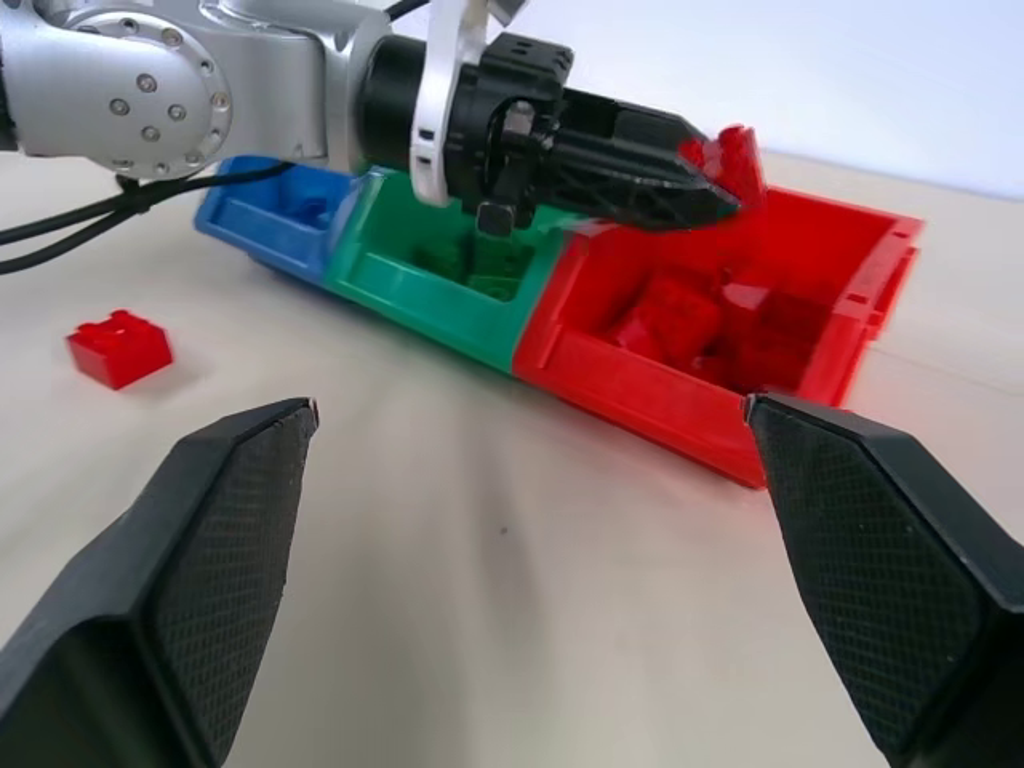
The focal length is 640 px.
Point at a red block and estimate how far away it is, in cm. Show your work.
Location: (119, 351)
Endpoints: (79, 368), (159, 328)
Apparent size = √((159 − 79)² + (368 − 328)²) = 89 px
True size ≈ 4.1 cm
Depth = focal length × true size / apparent size = 640 × 4.1 / 89 = 29.5 cm
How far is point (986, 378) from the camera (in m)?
0.305
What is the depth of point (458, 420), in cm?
28.2
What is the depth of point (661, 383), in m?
0.240
